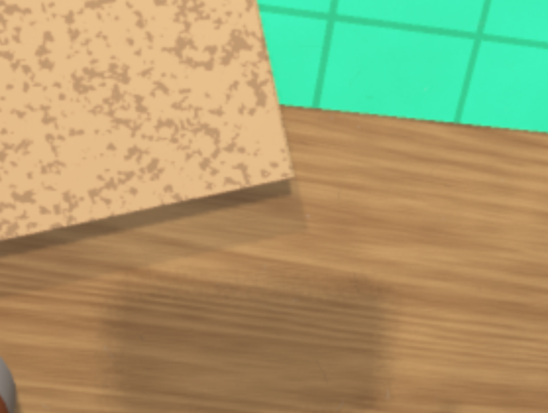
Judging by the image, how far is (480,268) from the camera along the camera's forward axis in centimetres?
33.9

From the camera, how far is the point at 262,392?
358mm

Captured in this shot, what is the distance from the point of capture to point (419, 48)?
0.957 feet

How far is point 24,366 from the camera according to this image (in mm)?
341
